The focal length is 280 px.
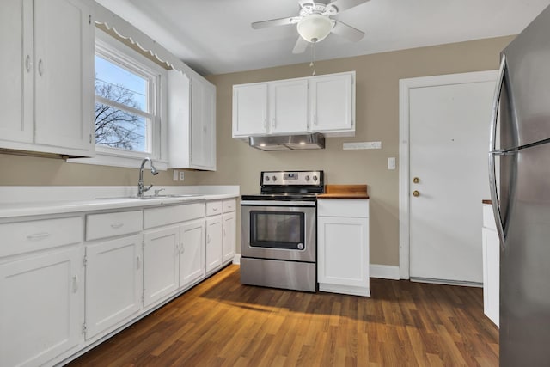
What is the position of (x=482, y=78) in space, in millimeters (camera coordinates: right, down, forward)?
(2051, -1036, 2770)

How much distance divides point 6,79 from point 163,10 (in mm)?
1307

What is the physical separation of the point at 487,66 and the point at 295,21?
83.0 inches

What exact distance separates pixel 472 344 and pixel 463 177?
1.65 meters

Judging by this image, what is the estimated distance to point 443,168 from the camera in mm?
2873

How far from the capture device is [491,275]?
1.83 metres

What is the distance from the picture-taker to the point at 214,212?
3002mm

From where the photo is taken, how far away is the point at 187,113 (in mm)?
3086

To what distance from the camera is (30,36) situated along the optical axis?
5.14 feet

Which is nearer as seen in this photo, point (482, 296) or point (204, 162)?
point (482, 296)

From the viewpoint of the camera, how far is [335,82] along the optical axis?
111 inches

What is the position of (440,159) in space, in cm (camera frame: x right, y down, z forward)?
(170, -25, 288)

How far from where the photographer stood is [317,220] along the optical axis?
2600mm

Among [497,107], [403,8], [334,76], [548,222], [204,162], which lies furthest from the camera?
[204,162]

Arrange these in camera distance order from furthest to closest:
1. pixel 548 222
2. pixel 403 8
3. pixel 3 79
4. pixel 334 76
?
pixel 334 76, pixel 403 8, pixel 3 79, pixel 548 222

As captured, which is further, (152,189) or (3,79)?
(152,189)

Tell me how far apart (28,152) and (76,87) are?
0.50 m

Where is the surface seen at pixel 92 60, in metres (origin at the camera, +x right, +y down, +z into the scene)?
(-1.25, -0.84, 1.92)

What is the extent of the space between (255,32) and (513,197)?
242 cm

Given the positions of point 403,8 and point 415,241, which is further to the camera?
point 415,241

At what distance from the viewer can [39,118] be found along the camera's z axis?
1.61 metres

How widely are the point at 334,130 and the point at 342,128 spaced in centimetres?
8

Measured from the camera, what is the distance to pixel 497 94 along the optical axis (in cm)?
121
